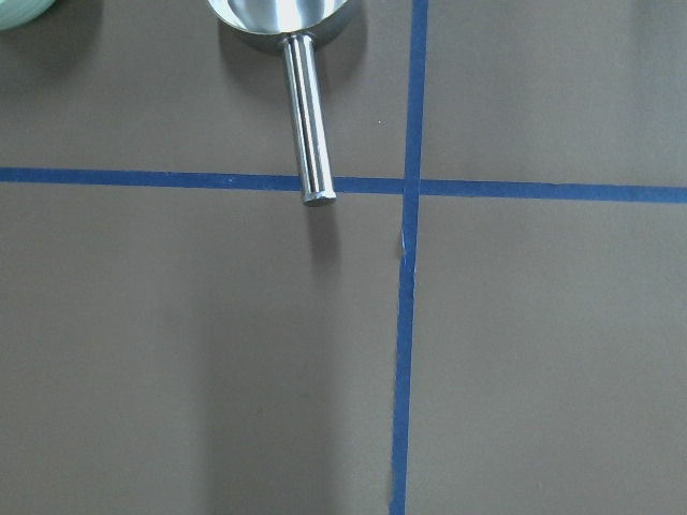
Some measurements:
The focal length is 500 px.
[request] How far is the surface at (365, 313) from where the picture was taken?
[reply] 32.0 cm
[request] Measure the surface at (355, 203) to the surface at (501, 347), straight line.
[reply] 13.0 cm
[request] How far away from the viewer does the surface at (293, 296) sit?
[reply] 32.4 cm
[request] Range to the surface at (647, 207)?
[reply] 30.7 cm
[request] How far from the surface at (293, 296) is the surface at (365, 313)?
[reply] 4.8 cm
[request] Between the surface at (133, 112) and the surface at (94, 456), how far is it?
[reply] 23.3 cm
